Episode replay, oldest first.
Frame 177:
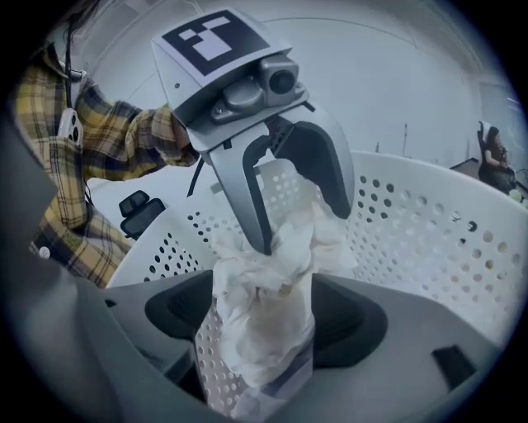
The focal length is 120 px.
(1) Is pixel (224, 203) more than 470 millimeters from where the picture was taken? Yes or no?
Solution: no
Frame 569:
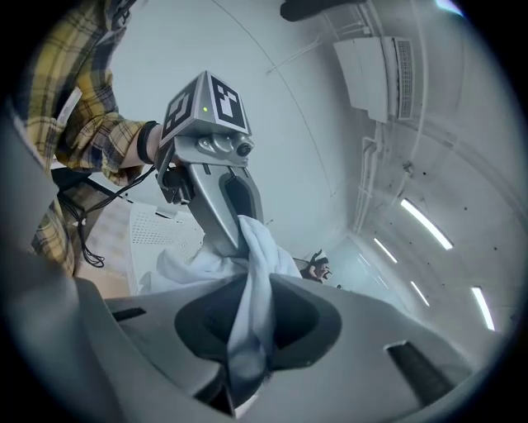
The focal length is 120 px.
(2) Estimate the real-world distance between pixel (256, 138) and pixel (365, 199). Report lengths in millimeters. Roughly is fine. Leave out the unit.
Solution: 2866
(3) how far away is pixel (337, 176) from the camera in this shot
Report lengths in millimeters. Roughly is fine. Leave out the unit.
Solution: 2205
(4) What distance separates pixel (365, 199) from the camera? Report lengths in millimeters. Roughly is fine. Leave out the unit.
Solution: 2491
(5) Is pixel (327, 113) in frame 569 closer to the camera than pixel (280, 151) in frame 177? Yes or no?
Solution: no
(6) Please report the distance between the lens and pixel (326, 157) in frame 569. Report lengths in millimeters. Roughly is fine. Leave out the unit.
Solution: 1778
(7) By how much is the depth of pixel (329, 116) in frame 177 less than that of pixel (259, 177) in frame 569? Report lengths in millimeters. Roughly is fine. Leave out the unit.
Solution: 1444
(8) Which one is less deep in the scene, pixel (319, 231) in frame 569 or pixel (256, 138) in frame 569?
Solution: pixel (256, 138) in frame 569
